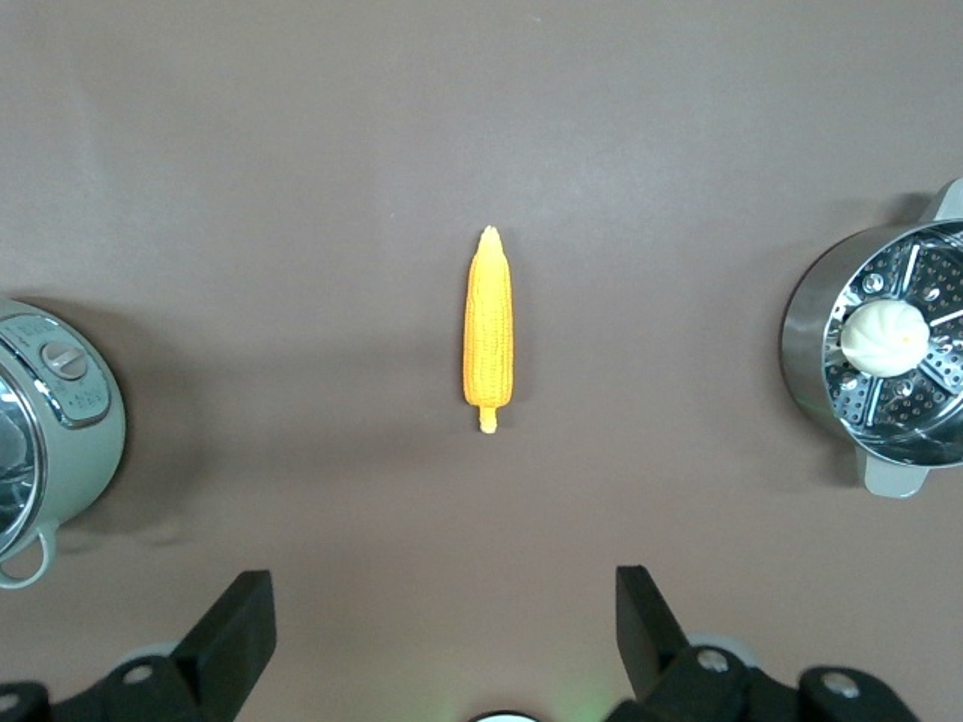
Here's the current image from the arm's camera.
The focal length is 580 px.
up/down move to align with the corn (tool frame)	Up 1.0 centimeters
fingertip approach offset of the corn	41.8 centimeters
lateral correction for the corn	Right
